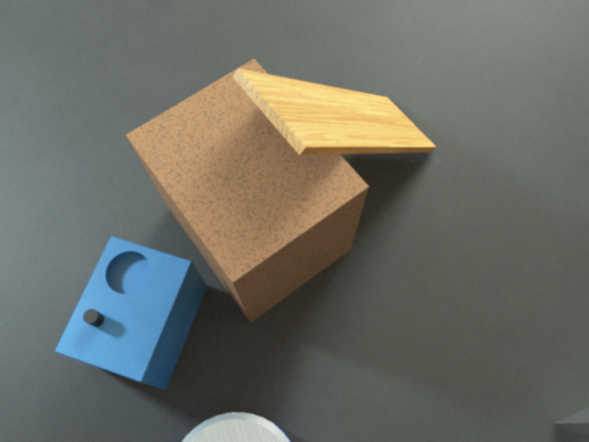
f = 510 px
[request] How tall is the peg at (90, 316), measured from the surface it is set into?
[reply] 1.1 centimetres
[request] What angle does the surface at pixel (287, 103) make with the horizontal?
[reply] 46 degrees
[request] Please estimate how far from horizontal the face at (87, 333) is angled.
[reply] 0 degrees
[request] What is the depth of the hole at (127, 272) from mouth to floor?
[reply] 0.8 centimetres
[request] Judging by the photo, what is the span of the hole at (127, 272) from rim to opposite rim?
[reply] 2.9 centimetres
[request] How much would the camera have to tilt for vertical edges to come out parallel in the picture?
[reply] 68 degrees
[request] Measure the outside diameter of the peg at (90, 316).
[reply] 0.9 centimetres
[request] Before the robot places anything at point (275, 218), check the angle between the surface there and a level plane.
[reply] 0 degrees
